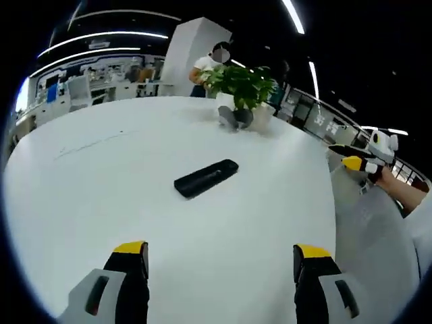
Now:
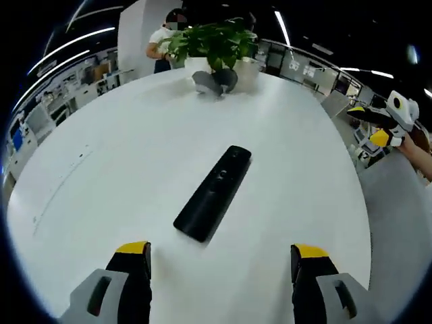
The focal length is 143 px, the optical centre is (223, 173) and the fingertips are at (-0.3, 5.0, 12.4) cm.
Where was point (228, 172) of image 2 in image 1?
[220, 172]
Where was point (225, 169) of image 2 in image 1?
[220, 170]
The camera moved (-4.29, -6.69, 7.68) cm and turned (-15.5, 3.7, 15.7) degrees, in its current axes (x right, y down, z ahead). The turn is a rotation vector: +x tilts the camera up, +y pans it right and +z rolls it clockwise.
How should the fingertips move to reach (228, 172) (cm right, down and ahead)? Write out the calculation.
In image 1: (220, 172)
Lens distortion: small
Without the rotation = (220, 172) rotated by (15.5, -3.7, -15.7) degrees = (205, 135)
Disparity in y = 135 − 172 = -37 px
Pixels from centre = 135 − 173 = -38 px
Depth = (focal length × move down − pixels from centre × move ahead) / disparity = (143 × (-6.69) − (-38) × 7.68) / (-37) = (-956.67 − (-291.84)) / (-37) = -664.83 / (-37) = 18.0 cm
Right of the camera = (x − centre x) × depth / focal length = (228 − 223) × 18.0 / 143 = 0.6 cm
Down from the camera = (y − centre y) × depth / focal length = (172 − 173) × 18.0 / 143 = -0.1 cm
From the fingertips = (right, down, depth) − fingertips = (0.6, -0.1, 18.0) − (-0.3, 5.0, 12.4) = (0.9, -5.1, 5.6) cm
Between the fingers? no
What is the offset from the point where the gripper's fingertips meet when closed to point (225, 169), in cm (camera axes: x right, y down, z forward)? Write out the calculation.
In image 1: (220, 170)
Lens distortion: small
Without the rotation = (220, 170) rotated by (15.5, -3.7, -15.7) degrees = (204, 133)
Disparity in y = 133 − 169 = -36 px
Pixels from centre = 133 − 173 = -40 px
Depth = (focal length × move down − pixels from centre × move ahead) / disparity = (143 × (-6.69) − (-40) × 7.68) / (-36) = (-956.67 − (-307.2)) / (-36) = -649.47 / (-36) = 18.0 cm
Right of the camera = (x − centre x) × depth / focal length = (225 − 223) × 18.0 / 143 = 0.3 cm
Down from the camera = (y − centre y) × depth / focal length = (169 − 173) × 18.0 / 143 = -0.5 cm
From the fingertips = (right, down, depth) − fingertips = (0.3, -0.5, 18.0) − (-0.3, 5.0, 12.4) = (0.6, -5.5, 5.6) cm
Between the fingers? no
